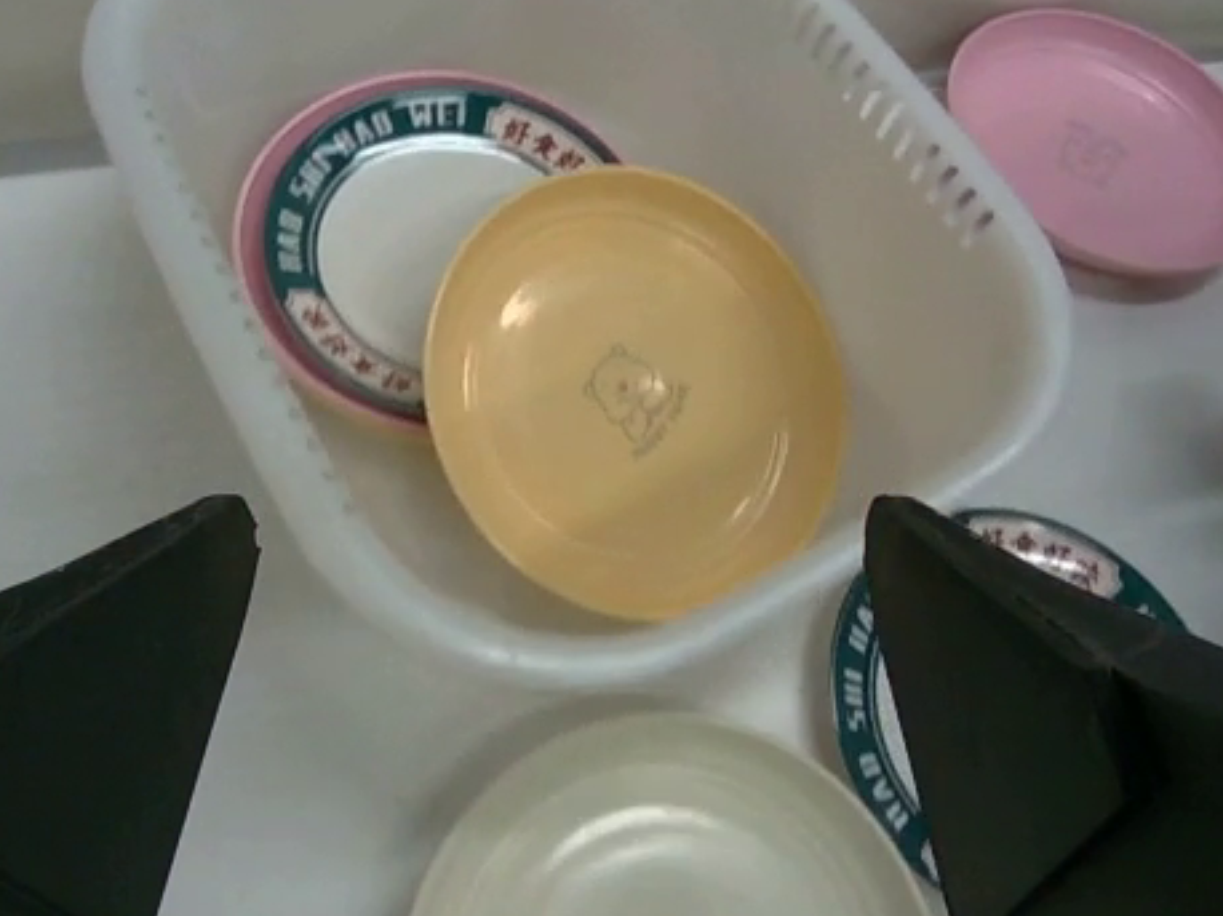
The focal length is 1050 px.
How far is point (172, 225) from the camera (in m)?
0.332
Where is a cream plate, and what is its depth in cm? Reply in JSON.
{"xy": [663, 871], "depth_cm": 39.8}
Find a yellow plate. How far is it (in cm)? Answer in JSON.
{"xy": [634, 369], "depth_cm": 46.1}
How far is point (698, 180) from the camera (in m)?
0.532
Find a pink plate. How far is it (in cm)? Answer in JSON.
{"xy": [1130, 156], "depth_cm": 63.6}
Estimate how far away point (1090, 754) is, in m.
0.082
